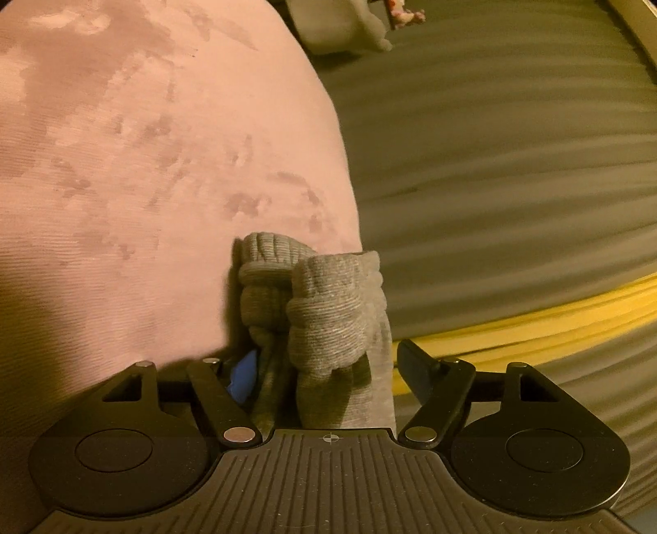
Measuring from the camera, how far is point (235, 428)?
6.3cm

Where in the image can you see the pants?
(324, 311)

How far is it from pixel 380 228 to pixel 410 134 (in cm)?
40.6

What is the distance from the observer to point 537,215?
0.984 meters

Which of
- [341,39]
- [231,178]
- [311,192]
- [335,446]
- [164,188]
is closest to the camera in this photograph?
[335,446]

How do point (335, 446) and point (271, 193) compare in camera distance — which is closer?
point (335, 446)

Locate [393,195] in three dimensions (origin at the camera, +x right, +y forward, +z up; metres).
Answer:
(0.243, 1.145, 0.296)

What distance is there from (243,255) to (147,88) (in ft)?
0.362

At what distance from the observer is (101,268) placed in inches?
3.57

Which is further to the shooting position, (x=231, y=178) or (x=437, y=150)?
(x=437, y=150)

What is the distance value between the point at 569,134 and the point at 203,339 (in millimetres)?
1462

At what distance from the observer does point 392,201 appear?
114.7 cm

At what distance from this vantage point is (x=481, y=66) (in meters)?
1.021

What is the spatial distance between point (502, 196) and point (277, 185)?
3.530 ft

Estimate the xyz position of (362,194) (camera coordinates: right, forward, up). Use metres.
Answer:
(0.123, 1.181, 0.307)

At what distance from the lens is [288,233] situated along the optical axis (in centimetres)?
23.9

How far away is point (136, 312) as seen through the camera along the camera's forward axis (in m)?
0.103

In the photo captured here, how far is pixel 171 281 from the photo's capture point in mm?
125
